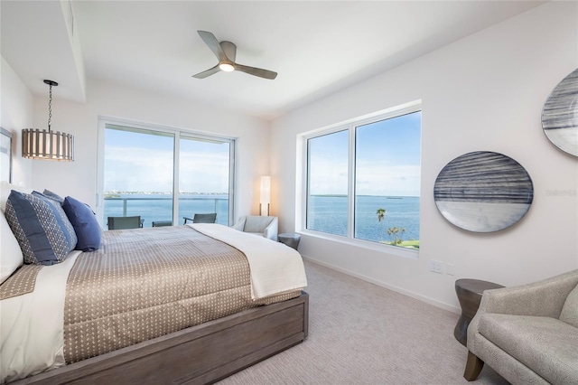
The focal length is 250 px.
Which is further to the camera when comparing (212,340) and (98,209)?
(98,209)

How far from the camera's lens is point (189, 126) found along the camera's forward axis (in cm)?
444

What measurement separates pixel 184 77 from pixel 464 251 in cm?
398

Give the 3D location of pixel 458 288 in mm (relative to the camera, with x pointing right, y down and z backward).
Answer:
(1403, 797, -2094)

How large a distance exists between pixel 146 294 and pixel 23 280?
0.52 m

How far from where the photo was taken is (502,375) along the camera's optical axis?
1.39 metres

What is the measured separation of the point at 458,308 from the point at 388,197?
1.48 m

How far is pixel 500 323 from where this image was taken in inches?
57.5

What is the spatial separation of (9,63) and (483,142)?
14.9 feet

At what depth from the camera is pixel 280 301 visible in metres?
1.89

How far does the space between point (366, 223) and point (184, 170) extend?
10.8 ft

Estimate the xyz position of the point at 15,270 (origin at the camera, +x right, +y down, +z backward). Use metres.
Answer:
(-1.38, 0.39, -1.27)

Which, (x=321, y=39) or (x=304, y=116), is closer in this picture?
(x=321, y=39)

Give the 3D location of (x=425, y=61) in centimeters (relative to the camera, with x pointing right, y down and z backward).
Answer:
(153, -146, -283)

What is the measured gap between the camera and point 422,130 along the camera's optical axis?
114 inches

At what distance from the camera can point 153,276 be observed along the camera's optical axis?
4.74 feet

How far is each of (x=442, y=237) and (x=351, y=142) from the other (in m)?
1.88

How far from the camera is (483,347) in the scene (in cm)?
152

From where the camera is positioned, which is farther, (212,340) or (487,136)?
(487,136)

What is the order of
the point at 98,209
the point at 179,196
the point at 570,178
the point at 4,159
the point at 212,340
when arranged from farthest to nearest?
the point at 179,196, the point at 98,209, the point at 4,159, the point at 570,178, the point at 212,340

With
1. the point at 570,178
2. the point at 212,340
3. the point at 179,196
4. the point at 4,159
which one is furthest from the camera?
the point at 179,196

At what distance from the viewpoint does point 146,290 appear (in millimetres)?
1391

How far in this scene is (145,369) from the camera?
4.41 feet
